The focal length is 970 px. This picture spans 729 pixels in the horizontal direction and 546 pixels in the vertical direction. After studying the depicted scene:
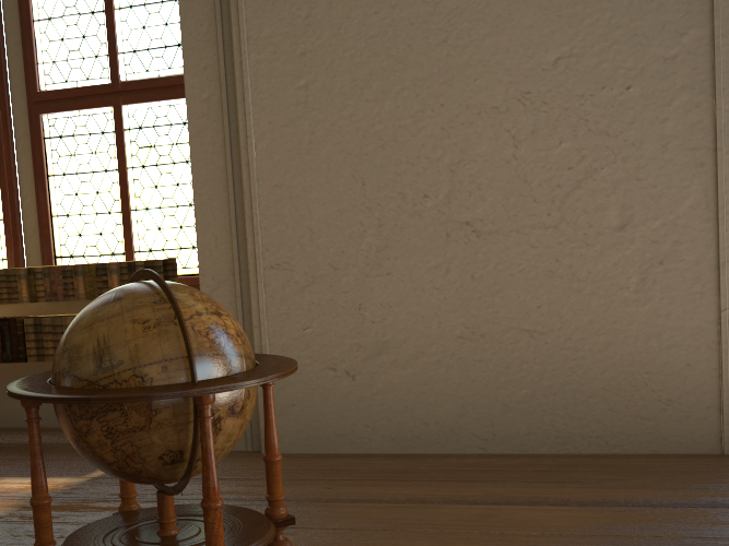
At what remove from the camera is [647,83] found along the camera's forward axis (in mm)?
6226

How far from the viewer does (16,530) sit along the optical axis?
529 cm

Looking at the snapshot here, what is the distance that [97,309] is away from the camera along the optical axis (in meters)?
4.03

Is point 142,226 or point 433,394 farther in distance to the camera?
point 142,226

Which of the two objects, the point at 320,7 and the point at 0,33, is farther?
the point at 0,33

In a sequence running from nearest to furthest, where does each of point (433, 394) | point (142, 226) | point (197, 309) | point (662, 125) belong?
point (197, 309), point (662, 125), point (433, 394), point (142, 226)

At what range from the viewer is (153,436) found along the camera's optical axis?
3.86 metres

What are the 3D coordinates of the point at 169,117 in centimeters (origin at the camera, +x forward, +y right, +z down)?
(799, -160, -128)

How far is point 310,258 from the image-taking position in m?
6.77

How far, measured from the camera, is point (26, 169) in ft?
27.3

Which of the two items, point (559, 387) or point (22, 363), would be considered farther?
point (22, 363)

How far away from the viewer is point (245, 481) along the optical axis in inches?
241

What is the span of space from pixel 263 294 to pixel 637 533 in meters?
3.15

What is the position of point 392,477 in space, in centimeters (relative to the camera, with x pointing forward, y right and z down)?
(603, 18, 129)

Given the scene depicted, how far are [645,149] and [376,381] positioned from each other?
7.58 ft

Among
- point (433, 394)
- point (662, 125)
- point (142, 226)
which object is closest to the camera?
point (662, 125)

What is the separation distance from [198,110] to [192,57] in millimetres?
378

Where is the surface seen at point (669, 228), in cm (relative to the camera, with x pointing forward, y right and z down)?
(624, 191, -27)

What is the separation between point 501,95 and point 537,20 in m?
0.51

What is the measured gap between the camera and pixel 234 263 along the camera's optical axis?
6972 millimetres

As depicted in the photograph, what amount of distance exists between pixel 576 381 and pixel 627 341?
42 cm

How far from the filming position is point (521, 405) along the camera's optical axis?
21.3 ft

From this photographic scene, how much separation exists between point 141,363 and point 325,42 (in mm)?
3476
